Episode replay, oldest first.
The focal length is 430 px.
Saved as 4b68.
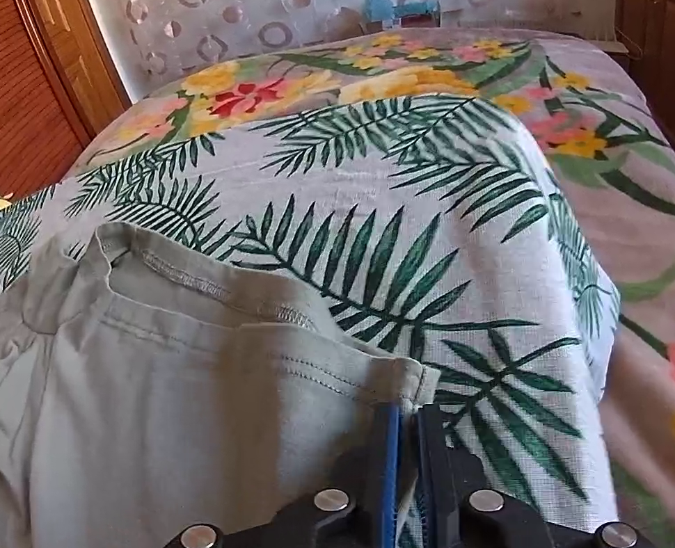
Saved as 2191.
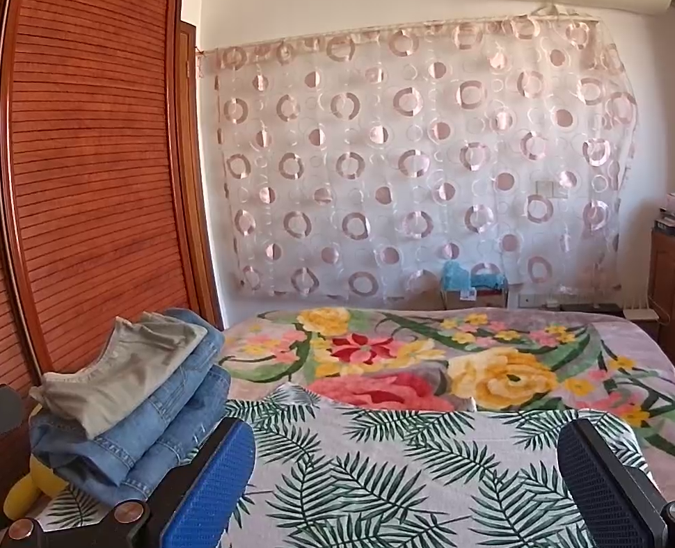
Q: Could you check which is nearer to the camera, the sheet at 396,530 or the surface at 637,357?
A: the sheet at 396,530
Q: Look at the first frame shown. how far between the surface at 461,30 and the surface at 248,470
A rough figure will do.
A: 1298 millimetres
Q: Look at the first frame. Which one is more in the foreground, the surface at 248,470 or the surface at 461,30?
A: the surface at 248,470
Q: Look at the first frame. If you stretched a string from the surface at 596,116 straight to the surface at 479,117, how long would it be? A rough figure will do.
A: 595 millimetres
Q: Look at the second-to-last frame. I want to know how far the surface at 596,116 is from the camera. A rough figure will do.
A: 647 millimetres
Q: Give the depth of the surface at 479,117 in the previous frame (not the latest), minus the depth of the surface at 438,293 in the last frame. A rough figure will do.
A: -1977 millimetres
